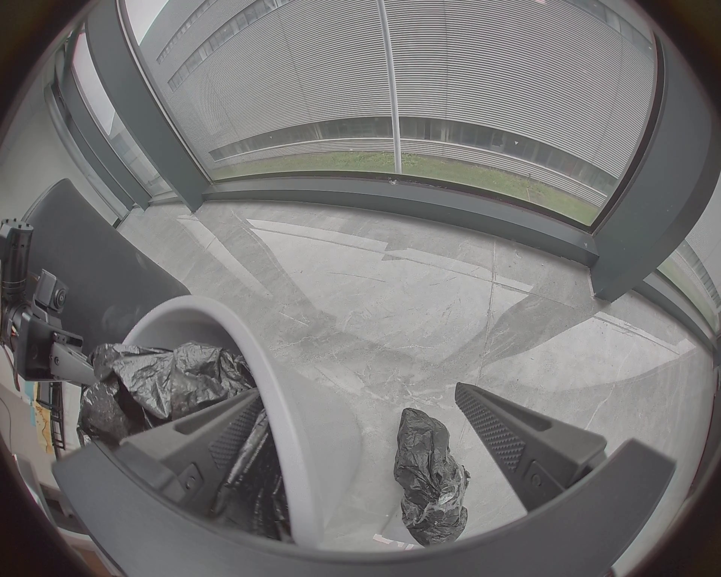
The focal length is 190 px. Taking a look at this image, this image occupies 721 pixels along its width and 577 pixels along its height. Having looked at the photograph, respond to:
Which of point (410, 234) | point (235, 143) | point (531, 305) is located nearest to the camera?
point (531, 305)

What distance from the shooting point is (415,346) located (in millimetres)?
296

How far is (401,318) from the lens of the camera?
0.322m

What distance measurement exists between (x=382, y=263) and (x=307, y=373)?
0.244 m

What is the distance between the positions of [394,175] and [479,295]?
0.342 metres

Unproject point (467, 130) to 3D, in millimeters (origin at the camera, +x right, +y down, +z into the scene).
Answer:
(213, -312, 287)

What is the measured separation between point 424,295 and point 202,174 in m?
1.057

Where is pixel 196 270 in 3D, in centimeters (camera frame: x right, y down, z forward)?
(-49.8, -5.7, 49.1)

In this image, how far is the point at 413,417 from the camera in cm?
21.0

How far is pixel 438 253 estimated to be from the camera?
37.1 cm

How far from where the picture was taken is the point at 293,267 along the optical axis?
0.416 m

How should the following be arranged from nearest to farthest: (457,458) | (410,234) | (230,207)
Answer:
(457,458), (410,234), (230,207)

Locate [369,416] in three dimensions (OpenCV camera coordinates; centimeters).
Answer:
(1.5, 18.6, 25.7)

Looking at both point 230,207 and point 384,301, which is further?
point 230,207

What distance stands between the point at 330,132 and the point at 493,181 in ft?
1.321

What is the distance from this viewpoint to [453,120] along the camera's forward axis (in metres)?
0.283

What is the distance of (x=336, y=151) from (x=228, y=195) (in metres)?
0.497

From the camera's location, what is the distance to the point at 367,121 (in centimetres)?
35.1

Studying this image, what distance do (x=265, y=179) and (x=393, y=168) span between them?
446mm

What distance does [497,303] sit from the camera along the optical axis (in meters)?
0.302

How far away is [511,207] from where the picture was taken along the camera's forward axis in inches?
13.51

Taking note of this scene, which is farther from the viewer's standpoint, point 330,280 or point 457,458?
point 330,280

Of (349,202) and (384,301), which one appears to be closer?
(384,301)
